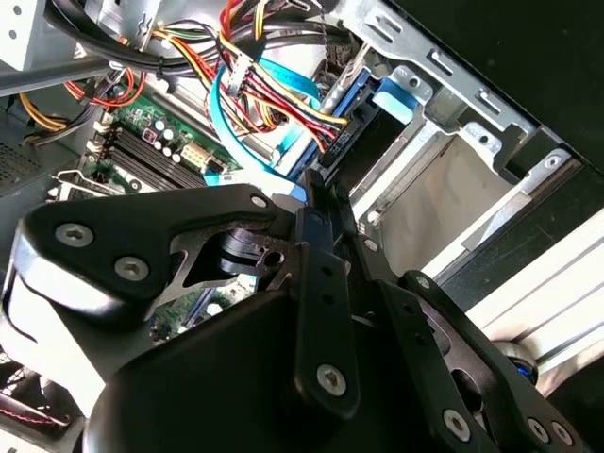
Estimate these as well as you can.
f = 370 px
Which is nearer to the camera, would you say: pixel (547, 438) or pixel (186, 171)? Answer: pixel (547, 438)
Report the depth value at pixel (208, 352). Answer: 6.8 centimetres
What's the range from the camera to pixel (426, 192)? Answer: 27.6 centimetres
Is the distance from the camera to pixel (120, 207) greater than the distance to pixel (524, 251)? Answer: no
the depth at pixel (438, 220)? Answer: 22.8 centimetres
